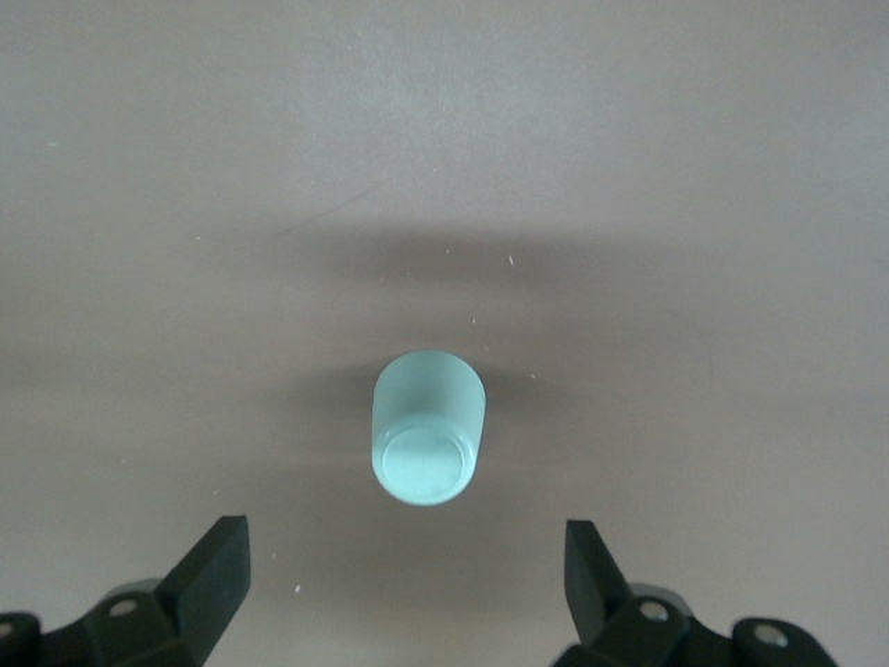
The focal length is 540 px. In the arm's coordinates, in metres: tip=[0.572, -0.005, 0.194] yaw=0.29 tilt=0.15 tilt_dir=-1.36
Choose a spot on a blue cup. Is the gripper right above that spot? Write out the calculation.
Blue cup: at (427, 392)
Spot straight below the gripper: (432, 347)
Offset right in the picture ~ -0.002 m
Offset up in the picture ~ -0.012 m
Picture right, in the arm's axes = (cos(yaw), sin(yaw)) = (cos(0.29), sin(0.29)) = (0.958, 0.286)
Picture up, in the arm's axes = (-sin(yaw), cos(yaw)) = (-0.286, 0.958)
Move = offset right * picture right + offset up * picture up = -0.002 * (0.958, 0.286) + (-0.012) * (-0.286, 0.958) = (0.002, -0.012) m
New position = tip + move = (0.572, -0.005) + (0.002, -0.012) = (0.574, -0.017) m
Length of the move = sqrt(0.002**2 + (-0.012)**2) = 0.012 m
Lined up (within 0.02 m)? 0.012 < 0.02, so yes
